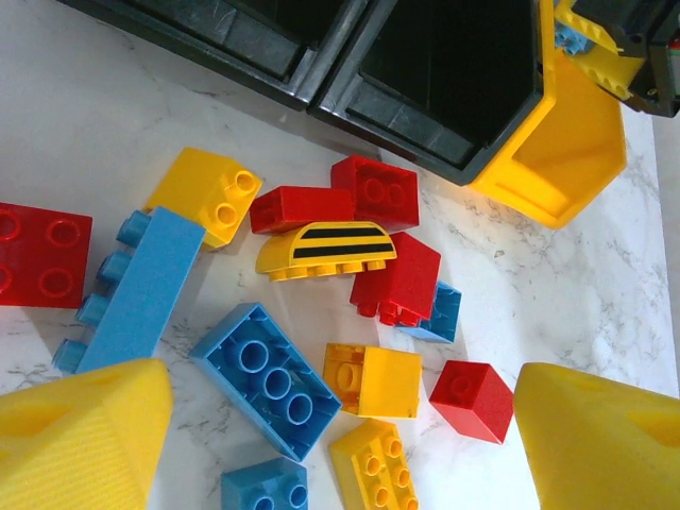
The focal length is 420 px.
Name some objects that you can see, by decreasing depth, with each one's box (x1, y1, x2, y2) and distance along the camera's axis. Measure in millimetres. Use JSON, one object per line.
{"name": "yellow plastic bin", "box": [471, 0, 626, 228], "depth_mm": 323}
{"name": "black plastic bin", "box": [58, 0, 543, 185], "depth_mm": 276}
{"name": "blue toy brick", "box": [555, 22, 595, 56], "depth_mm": 274}
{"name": "blue toy brick", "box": [397, 282, 461, 343], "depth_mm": 247}
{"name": "red toy brick", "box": [429, 361, 513, 444], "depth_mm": 238}
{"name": "red toy brick", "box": [332, 155, 420, 231], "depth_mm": 228}
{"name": "red toy brick", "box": [350, 233, 441, 326], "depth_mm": 212}
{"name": "yellow toy brick", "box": [329, 420, 419, 510], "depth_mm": 196}
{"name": "yellow toy brick", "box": [323, 343, 422, 419], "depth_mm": 192}
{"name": "yellow toy brick", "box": [256, 221, 396, 282], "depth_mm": 183}
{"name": "red toy brick", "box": [250, 186, 354, 234], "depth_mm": 176}
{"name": "blue toy brick", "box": [190, 303, 341, 461], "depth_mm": 175}
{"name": "blue toy brick", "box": [221, 458, 308, 510], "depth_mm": 171}
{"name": "yellow toy brick", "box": [144, 148, 262, 249], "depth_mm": 160}
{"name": "blue toy brick", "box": [53, 207, 205, 374], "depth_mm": 138}
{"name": "red toy brick", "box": [0, 203, 92, 308], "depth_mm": 131}

